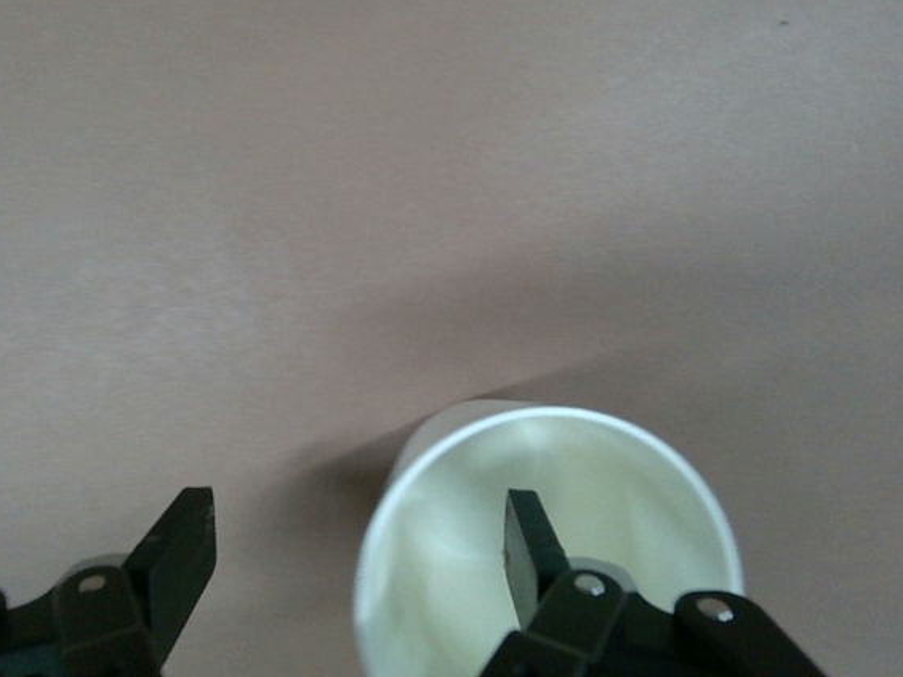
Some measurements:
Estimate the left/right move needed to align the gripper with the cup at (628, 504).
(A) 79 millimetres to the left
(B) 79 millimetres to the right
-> B
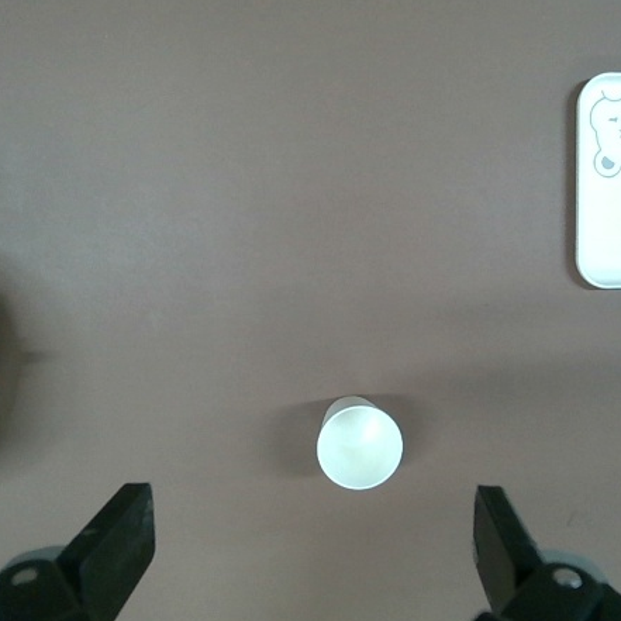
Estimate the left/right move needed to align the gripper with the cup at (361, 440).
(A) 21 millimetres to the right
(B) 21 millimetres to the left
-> A
